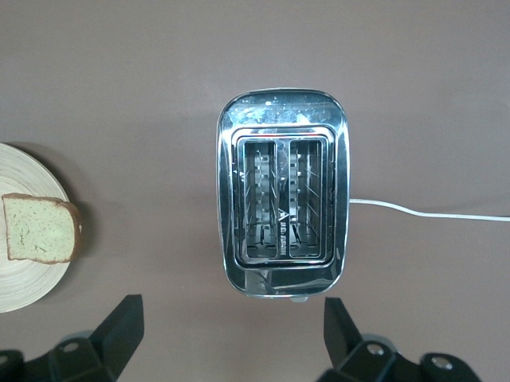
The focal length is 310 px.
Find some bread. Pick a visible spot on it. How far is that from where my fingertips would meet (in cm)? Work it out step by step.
Where the fingertips would meet: at (236, 304), depth ≈ 16.4 cm
Bread: at (43, 224), depth ≈ 50.7 cm
Forward = object depth − fingertip depth = 50.7 − 16.4 = 34.3 cm
Right of the fingertips ≈ -34.4 cm
Down from the fingertips ≈ -0.6 cm
Total distance = √(forward² + right² + down²) = √(34.3² + (-34.4)² + (-0.6)²) = 48.6 cm
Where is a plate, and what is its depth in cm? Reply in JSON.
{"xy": [27, 280], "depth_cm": 55.2}
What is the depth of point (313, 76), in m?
0.511
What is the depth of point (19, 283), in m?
0.554
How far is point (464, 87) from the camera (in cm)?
51.0
